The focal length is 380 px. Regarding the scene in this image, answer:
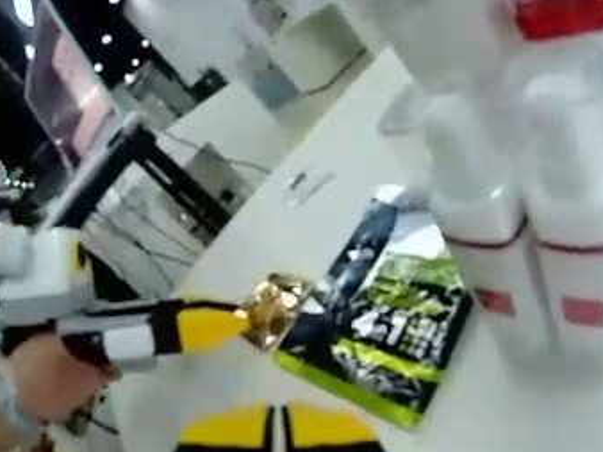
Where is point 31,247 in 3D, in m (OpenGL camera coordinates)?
(-0.189, -0.014, -0.213)

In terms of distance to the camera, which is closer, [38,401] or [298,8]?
[38,401]

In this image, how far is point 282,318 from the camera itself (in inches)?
10.67

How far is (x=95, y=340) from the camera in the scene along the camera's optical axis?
215 mm

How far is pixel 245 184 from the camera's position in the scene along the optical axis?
6.986 feet

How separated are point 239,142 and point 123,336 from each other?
196.9 cm

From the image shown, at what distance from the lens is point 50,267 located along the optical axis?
217 mm

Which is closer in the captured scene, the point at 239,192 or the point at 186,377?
the point at 186,377

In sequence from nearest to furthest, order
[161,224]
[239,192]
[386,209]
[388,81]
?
[386,209] → [388,81] → [161,224] → [239,192]

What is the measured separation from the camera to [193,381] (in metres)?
0.284

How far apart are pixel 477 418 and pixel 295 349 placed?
13.1cm

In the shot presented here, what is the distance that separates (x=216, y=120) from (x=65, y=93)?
1580 mm

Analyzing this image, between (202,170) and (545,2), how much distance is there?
2.073 metres

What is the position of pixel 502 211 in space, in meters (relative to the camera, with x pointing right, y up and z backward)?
(0.053, 0.004, -0.089)

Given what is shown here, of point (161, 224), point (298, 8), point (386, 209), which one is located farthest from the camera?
point (298, 8)

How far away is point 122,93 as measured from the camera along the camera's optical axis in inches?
157.57

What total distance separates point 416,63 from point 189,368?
0.294 m

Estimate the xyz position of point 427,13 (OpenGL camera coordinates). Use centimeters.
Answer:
(4.1, 6.8, -10.1)

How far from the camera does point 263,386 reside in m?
0.233

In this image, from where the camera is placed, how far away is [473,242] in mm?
99

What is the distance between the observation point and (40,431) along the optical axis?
214mm

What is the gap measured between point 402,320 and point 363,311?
31mm

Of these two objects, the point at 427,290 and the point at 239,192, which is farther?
the point at 239,192
